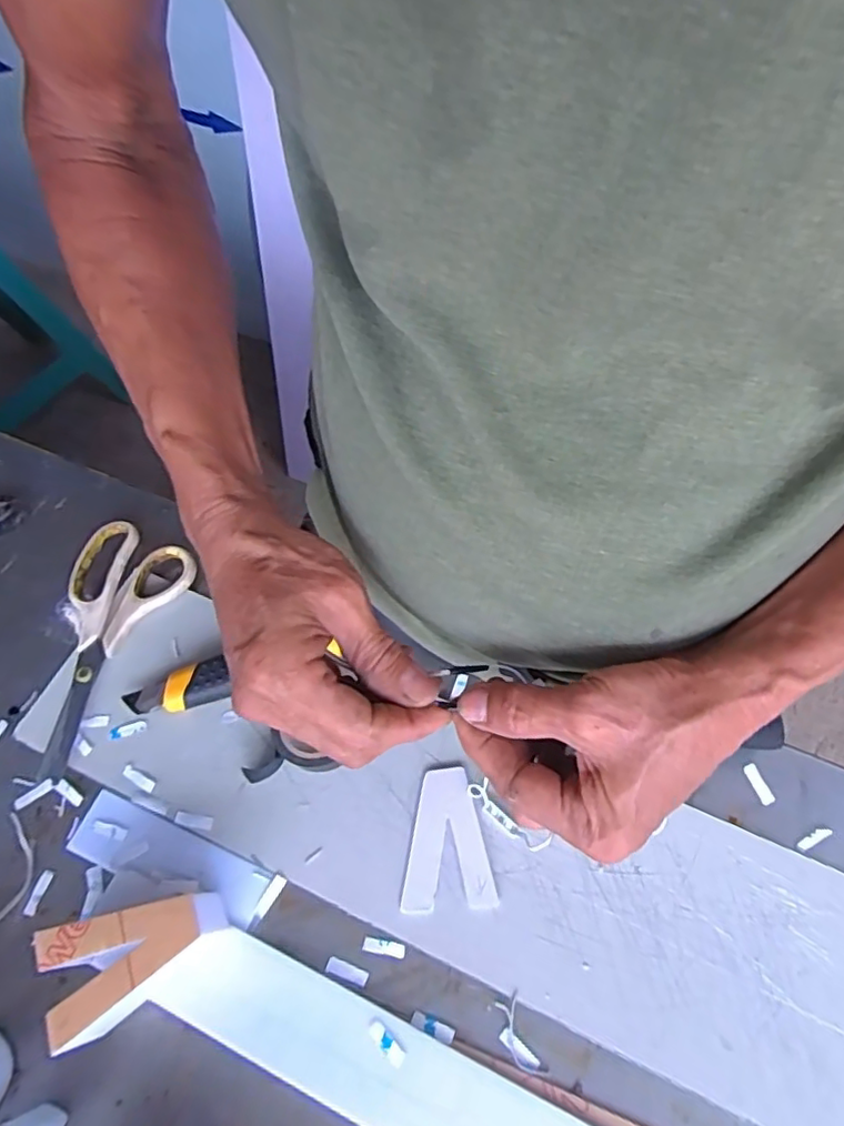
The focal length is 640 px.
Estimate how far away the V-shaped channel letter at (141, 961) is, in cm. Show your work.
Opposite edges: (38, 969), (229, 922)
Actual span ≈ 11.0 cm
Span in the image = √((229 - 38)² + (969 - 922)²) = 197 px
Distance from the camera = focal length × actual span / span in the image = 640 × 11.0 / 197 = 35.7 cm
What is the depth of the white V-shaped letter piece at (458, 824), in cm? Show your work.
Opposite edges: (428, 770), (428, 914)
Actual span ≈ 9.0 cm
Span in the image = 914 - 770 = 144 px
Distance from the camera = focal length × actual span / span in the image = 640 × 9.0 / 144 = 40.0 cm
